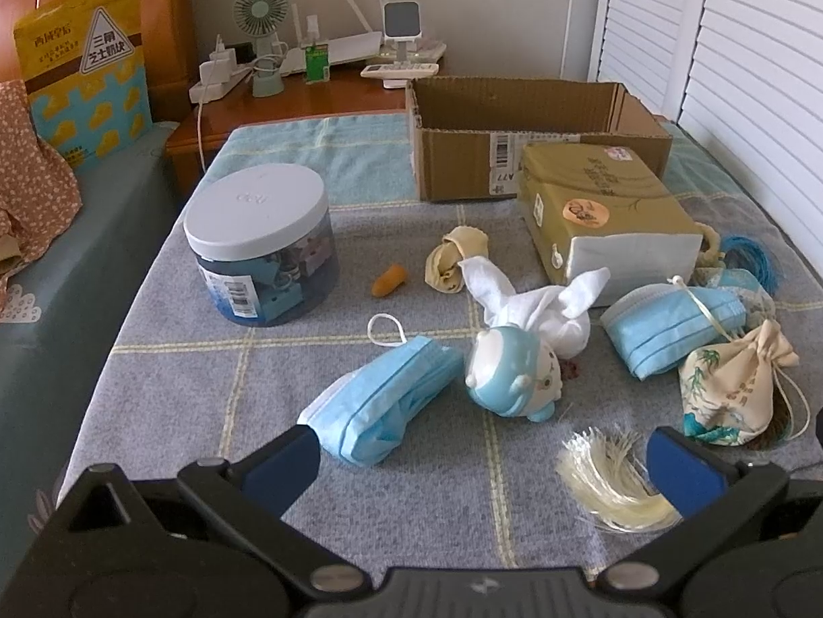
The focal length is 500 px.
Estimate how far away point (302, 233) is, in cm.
28.8
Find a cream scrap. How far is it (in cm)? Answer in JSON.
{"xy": [453, 258], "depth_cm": 32.8}
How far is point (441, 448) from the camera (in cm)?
25.5
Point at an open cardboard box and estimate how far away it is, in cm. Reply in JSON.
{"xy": [530, 134], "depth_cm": 38.6}
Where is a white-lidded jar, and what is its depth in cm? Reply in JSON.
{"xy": [261, 242], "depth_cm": 27.1}
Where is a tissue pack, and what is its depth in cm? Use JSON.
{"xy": [608, 222], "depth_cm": 30.7}
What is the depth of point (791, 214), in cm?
43.3
